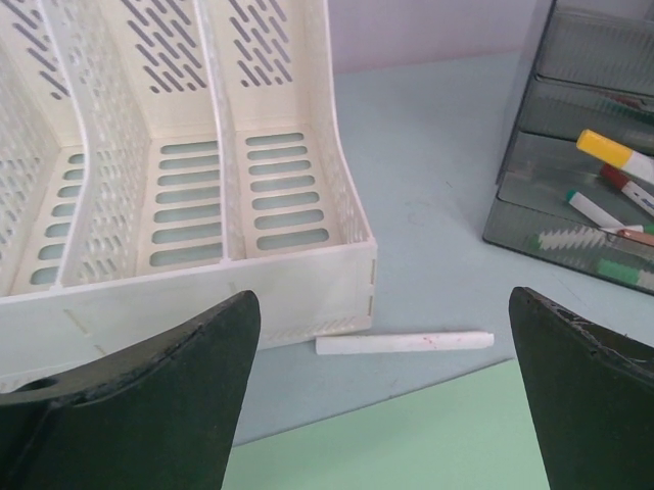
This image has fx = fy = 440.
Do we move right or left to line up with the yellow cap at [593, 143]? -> Hmm, right.
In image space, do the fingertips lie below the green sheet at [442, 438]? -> No.
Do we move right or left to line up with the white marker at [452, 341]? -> Hmm, right.
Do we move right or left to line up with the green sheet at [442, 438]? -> Hmm, right.
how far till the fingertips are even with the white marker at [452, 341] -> I'd say 0.062 meters.
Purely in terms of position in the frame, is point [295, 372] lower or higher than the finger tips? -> Point [295, 372] is lower in the frame.
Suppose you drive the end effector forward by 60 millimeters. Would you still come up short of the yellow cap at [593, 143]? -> yes
